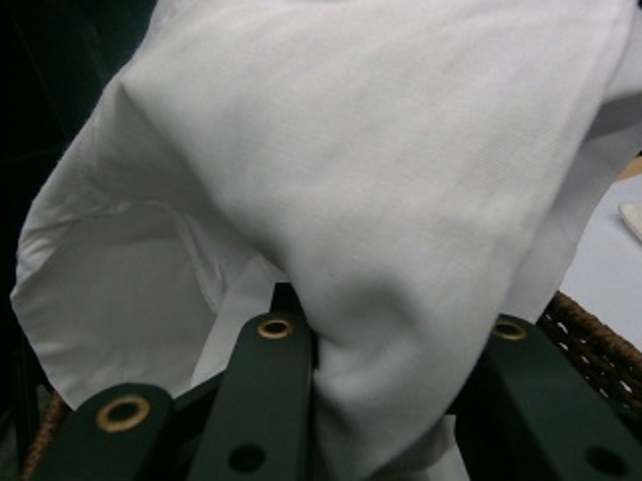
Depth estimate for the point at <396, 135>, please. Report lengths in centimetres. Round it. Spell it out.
Seven centimetres.
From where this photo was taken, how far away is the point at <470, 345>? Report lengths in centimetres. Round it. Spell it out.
Six centimetres.
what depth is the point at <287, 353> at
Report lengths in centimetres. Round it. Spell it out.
Seven centimetres.
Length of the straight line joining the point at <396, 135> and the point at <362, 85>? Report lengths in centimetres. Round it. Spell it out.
One centimetre.
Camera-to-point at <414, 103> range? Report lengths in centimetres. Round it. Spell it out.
Seven centimetres.
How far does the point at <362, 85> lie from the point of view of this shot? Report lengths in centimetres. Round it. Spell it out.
Eight centimetres.
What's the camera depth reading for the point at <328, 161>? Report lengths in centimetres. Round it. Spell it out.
Seven centimetres.
